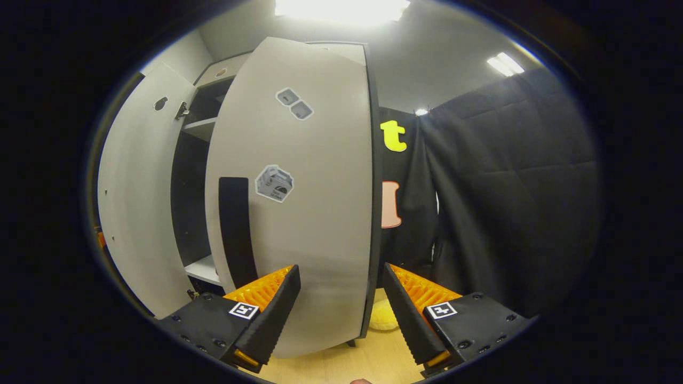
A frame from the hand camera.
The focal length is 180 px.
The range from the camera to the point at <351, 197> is 27 centimetres.
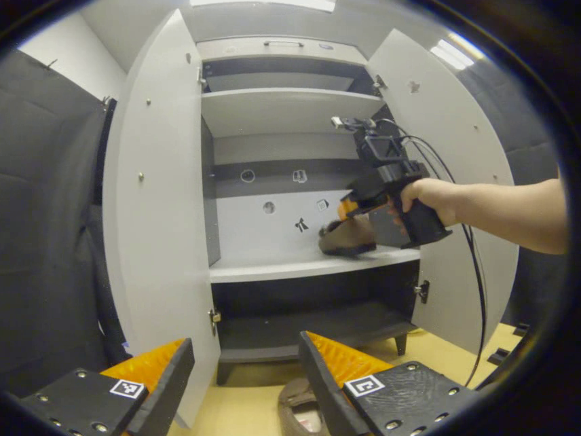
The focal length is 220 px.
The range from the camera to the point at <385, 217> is 63 centimetres.
